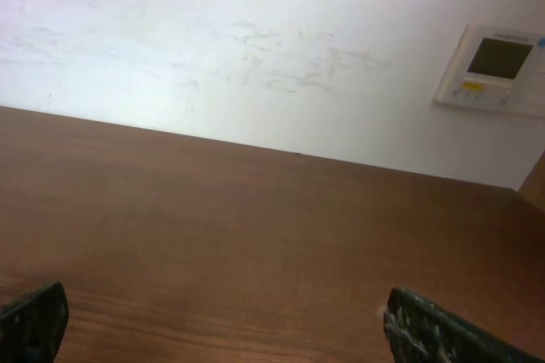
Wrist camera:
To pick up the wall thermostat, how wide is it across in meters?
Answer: 0.135
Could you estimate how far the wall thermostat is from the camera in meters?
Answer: 0.525
